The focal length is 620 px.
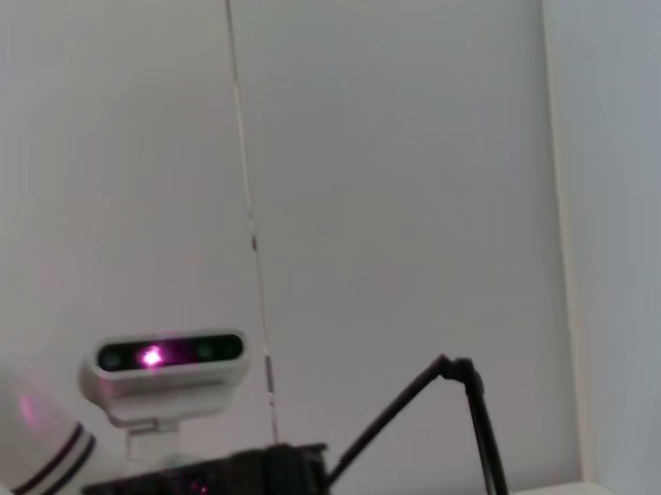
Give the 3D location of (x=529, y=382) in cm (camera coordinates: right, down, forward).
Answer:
(25.6, 17.8, 84.0)

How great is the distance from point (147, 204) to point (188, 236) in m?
0.06

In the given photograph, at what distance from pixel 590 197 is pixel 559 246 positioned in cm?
10.7

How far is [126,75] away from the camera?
727 mm

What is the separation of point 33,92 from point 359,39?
1.261 feet

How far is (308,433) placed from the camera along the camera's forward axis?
2.615ft

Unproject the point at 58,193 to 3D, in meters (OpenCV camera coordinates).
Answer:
(-0.318, -0.064, 0.720)

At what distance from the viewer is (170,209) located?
0.74 m

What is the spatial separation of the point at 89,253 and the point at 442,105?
1.528ft

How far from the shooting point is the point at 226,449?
2.568 feet

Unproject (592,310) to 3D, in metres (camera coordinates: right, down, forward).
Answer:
(0.307, 0.075, 0.759)

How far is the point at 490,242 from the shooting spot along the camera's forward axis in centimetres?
82.2

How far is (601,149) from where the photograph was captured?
706 millimetres

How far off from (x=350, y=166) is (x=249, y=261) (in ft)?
0.57

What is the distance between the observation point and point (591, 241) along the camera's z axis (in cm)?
74.3

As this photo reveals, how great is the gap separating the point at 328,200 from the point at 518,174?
0.25m

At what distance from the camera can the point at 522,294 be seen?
2.730 ft

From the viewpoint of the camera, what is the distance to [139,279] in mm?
741
